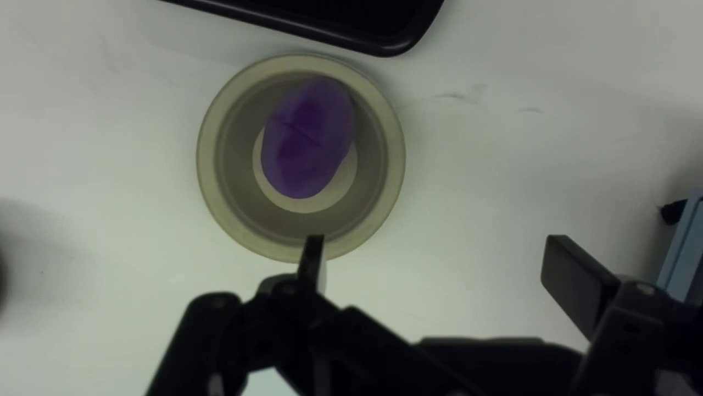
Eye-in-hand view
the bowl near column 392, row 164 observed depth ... 31 cm
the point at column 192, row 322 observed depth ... 10 cm
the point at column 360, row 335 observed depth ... 9 cm
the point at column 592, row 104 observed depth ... 35 cm
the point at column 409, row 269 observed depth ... 36 cm
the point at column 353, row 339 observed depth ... 9 cm
